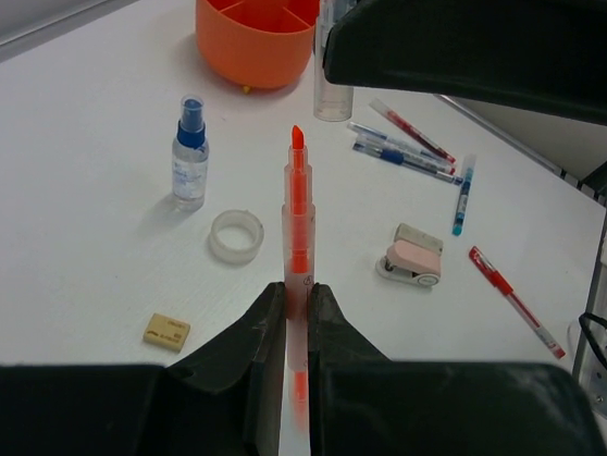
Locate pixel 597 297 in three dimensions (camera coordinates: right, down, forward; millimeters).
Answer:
(354, 84, 494)

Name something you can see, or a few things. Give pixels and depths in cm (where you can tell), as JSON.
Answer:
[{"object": "tape ring", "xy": [236, 237]}, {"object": "blue-capped bottle", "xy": [189, 155], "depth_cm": 36.2}, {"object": "thin red pen", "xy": [298, 220], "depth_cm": 12.5}, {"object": "tan eraser", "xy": [166, 332], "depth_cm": 34.7}]

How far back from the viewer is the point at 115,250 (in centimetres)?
38.6

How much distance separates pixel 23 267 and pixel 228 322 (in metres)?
0.178

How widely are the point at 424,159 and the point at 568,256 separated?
0.219 m

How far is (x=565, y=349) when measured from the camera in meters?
0.448

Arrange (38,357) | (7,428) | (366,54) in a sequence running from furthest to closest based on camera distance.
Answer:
1. (38,357)
2. (366,54)
3. (7,428)

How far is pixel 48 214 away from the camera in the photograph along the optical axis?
0.388 metres

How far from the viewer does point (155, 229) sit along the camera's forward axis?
1.336 ft

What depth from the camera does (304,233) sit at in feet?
0.417

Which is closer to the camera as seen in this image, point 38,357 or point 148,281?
point 38,357

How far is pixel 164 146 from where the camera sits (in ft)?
1.514

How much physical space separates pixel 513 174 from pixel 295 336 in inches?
21.28

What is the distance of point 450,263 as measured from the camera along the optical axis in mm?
471

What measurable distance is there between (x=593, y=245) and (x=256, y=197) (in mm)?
447

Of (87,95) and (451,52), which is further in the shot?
(87,95)

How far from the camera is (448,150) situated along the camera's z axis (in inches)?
22.61

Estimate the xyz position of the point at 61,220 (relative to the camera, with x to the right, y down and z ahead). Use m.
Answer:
(-0.219, -0.007, 0.389)
